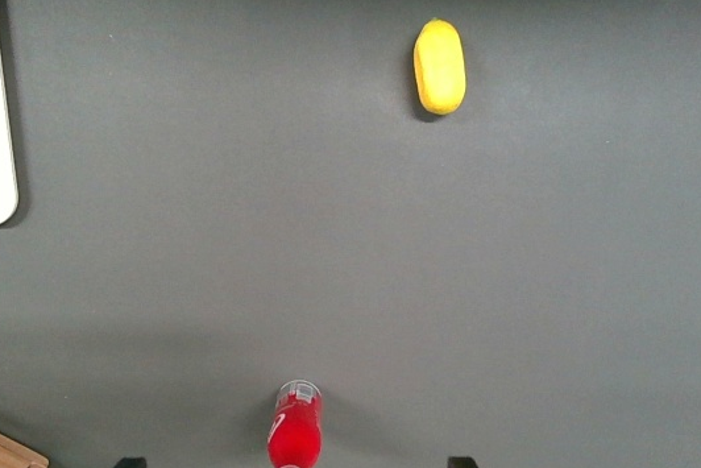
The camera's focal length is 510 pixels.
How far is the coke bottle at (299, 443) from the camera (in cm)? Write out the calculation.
Actual size ≈ 5.0 cm
Edges: (268, 443), (322, 443)
Apparent size = 322 − 268 = 54 px
Distance from the camera = focal length × actual size / apparent size = 510 × 5.0 / 54 = 47.2 cm
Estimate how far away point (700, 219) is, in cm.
56.7
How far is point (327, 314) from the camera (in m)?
0.577
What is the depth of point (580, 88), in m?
0.534
